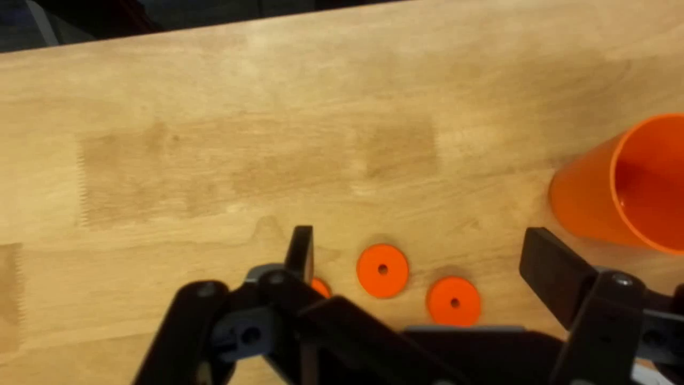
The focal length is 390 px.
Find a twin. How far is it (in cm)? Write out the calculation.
Position in the image: (454, 290)
Endpoints: (425, 300), (481, 300)
Span in pixels = 481 - 425 = 56 px
True span ≈ 3.9 cm
Distance from the camera = focal length · true span / span in pixels = 390 · 3.9 / 56 = 27.2 cm
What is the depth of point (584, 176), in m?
0.24
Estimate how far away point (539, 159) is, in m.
0.30
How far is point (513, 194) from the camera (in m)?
0.29
